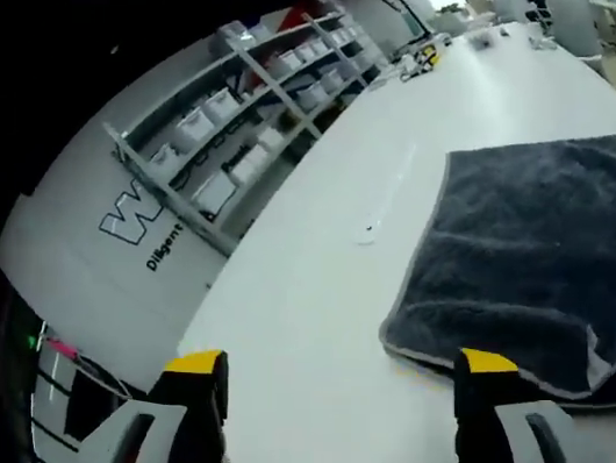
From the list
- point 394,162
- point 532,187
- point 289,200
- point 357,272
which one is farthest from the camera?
point 289,200

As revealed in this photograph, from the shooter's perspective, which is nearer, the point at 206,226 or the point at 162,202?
the point at 206,226

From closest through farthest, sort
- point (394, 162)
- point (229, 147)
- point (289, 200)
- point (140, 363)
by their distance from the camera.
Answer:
1. point (394, 162)
2. point (289, 200)
3. point (140, 363)
4. point (229, 147)

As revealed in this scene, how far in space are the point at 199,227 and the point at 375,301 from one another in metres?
2.251

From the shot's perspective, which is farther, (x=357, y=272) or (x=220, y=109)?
(x=220, y=109)

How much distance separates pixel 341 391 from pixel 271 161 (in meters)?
2.275

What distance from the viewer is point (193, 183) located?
2352 millimetres

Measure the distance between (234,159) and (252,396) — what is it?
265.6 centimetres

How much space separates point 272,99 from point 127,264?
2.618 meters

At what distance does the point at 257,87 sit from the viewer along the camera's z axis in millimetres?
2760

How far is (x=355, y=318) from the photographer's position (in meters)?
0.312

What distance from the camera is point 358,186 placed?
554 mm

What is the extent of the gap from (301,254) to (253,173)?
6.376ft

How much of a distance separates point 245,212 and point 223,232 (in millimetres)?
337

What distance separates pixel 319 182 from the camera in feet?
2.431

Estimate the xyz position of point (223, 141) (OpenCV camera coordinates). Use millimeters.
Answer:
(-974, -1022, 2569)

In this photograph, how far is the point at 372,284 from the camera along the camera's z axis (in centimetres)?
33.2

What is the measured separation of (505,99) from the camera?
375 millimetres

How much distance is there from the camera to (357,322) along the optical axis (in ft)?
0.998

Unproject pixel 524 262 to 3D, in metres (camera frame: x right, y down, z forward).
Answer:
(0.214, 0.028, 0.174)

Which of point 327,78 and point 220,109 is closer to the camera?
point 220,109

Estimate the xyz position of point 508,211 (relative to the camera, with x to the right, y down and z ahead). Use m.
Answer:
(0.238, -0.029, 0.224)

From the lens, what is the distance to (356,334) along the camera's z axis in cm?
29.3
